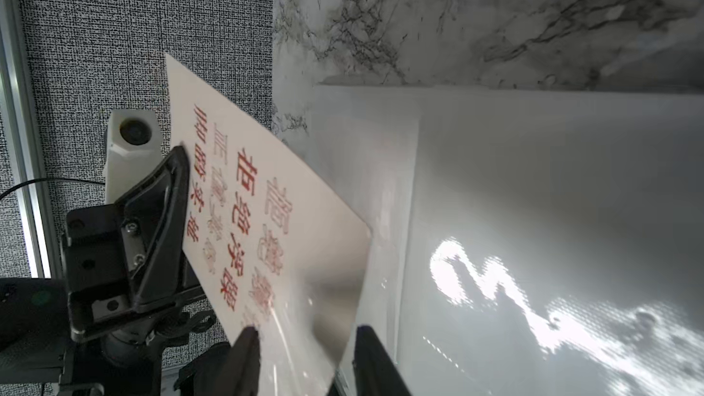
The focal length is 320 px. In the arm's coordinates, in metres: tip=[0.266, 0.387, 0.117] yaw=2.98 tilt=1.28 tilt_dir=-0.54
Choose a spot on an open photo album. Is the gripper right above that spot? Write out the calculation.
Open photo album: at (557, 234)
Spot straight below the gripper: (316, 346)
Gap right in the image ≈ 0.008 m
Gap up in the image ≈ 0.027 m
Image right, in the arm's axes = (cos(yaw), sin(yaw)) = (cos(2.98), sin(2.98)) = (-0.987, 0.161)
Image up, in the arm's axes = (-sin(yaw), cos(yaw)) = (-0.161, -0.987)
Move = gap right * image right + gap up * image up = 0.008 * (-0.987, 0.161) + 0.027 * (-0.161, -0.987) = (-0.012, -0.025) m
New position = tip + move = (0.266, 0.387) + (-0.012, -0.025) = (0.254, 0.362) m
Distance to move = sqrt((-0.012)^2 + (-0.025)^2) = 0.028 m
Lined up (within 0.02 m)? 0.028 >= 0.02, so no
